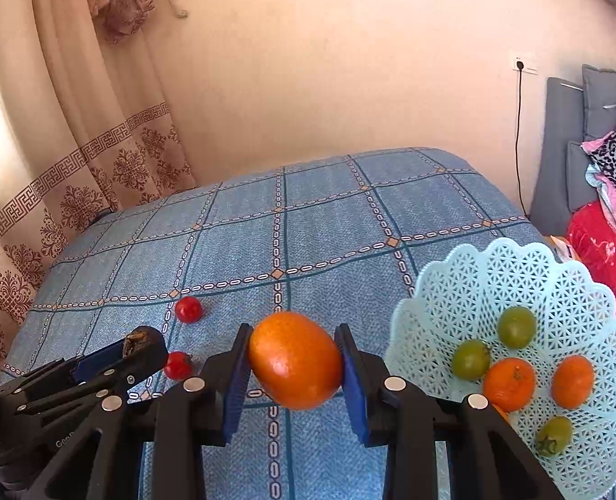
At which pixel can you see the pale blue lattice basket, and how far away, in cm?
(477, 264), 19.3 cm

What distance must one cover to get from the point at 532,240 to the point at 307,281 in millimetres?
268

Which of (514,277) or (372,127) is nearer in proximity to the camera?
(514,277)

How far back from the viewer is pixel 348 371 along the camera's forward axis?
9.0 cm

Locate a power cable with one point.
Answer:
(517, 146)

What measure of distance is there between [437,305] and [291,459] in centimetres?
15.0

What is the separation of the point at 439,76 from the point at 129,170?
3.785ft

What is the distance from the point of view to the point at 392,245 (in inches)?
11.13

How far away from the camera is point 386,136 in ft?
3.385

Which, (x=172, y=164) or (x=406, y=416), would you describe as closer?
(x=406, y=416)

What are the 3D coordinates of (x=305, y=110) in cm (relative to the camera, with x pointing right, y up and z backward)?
(-0.5, 53.6, -97.4)

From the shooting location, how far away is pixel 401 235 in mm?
290

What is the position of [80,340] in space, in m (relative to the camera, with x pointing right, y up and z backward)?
(-0.287, -0.112, -0.252)

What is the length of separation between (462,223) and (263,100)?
2.989ft

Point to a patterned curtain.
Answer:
(82,201)

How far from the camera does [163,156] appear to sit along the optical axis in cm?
97.5

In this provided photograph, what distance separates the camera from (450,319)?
0.613 ft

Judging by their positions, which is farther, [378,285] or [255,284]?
[255,284]

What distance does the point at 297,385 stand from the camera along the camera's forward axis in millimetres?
88

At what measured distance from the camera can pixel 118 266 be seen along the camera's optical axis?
349 millimetres
